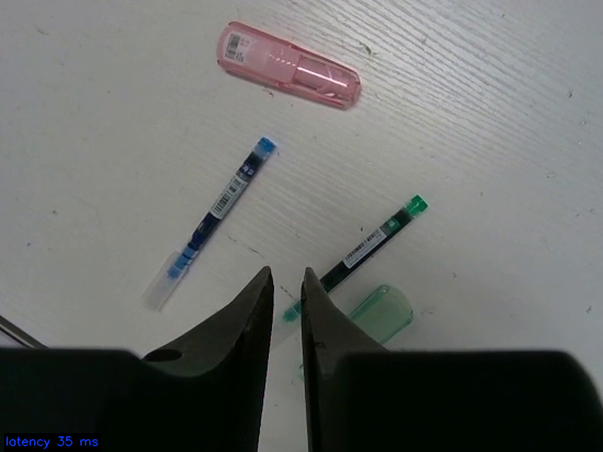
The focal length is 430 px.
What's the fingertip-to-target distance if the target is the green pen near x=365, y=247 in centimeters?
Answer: Around 11.2 cm
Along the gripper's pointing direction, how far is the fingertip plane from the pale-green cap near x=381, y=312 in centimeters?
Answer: Around 4.1 cm
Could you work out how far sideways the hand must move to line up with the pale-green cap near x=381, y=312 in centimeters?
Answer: 5.2 cm right
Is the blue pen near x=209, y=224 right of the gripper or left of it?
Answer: Left
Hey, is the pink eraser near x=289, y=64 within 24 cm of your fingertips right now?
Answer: Yes
